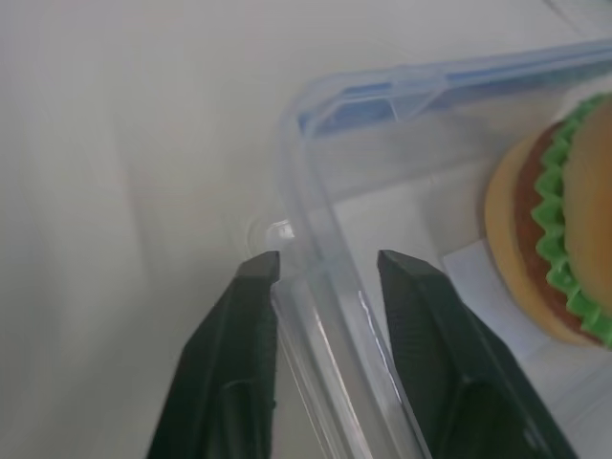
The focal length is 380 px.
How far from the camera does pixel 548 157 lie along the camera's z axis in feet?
0.491

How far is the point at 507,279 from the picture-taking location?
151 mm

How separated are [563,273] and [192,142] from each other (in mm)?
138

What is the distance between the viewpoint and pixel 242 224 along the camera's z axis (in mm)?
120

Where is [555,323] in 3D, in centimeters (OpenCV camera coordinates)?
(9.6, 3.6, 14.3)

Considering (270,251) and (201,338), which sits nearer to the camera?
(201,338)

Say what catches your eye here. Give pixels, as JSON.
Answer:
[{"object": "clear wall", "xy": [303, 220]}]

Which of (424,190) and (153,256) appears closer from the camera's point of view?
(153,256)

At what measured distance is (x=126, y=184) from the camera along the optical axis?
11.3 centimetres

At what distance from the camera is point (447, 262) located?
163mm

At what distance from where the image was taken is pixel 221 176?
0.401ft

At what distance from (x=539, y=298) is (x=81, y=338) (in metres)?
0.154

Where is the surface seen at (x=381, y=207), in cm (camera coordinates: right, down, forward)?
(3.0, -1.0, 15.2)

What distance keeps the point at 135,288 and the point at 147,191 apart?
1.17 inches

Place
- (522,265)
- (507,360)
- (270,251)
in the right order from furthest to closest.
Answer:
(522,265)
(270,251)
(507,360)

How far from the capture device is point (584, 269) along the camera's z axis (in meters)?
0.129

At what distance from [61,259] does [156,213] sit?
28 millimetres

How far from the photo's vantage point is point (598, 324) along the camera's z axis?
0.135 m
